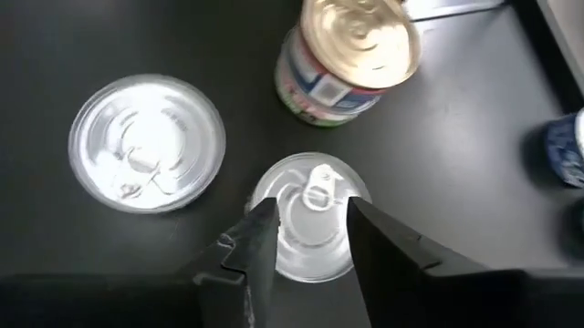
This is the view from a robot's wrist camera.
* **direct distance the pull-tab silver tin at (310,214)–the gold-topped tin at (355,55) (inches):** 4.2
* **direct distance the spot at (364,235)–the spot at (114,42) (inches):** 9.1
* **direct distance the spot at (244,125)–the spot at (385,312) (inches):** 7.2
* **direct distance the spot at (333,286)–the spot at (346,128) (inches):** 5.1
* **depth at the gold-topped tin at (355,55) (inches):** 7.4
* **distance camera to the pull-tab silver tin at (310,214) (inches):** 7.9
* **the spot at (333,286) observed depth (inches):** 8.8
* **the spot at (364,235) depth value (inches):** 3.4
